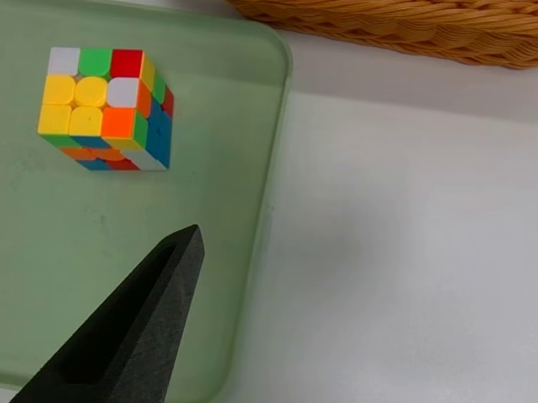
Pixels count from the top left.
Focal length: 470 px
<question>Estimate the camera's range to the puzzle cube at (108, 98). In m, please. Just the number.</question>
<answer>0.269</answer>
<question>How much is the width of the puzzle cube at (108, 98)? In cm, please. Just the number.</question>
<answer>7.7</answer>
